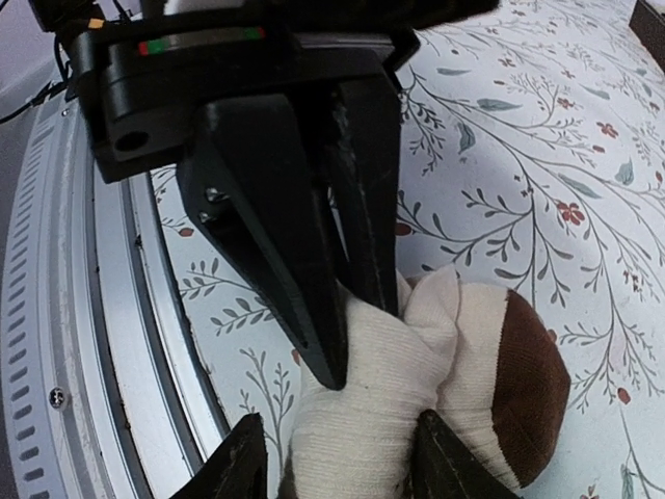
Of the surface at [456, 54] and the surface at [76, 320], the camera is closer to the surface at [76, 320].
Of the surface at [175, 200] and the surface at [264, 479], the camera is farther from the surface at [175, 200].
Between the surface at [259, 168] and the surface at [538, 478], the one more in the foreground is the surface at [259, 168].
distance from the surface at [538, 478] to the surface at [259, 168] is roughly 14 centimeters
The straight-line distance between the surface at [456, 54] and the surface at [299, 232] is 24 centimeters.
The camera's distance to the surface at [299, 232] comes out to 8 centimeters.
Between the surface at [76, 320] and the surface at [175, 200], the distance is 8 centimeters.
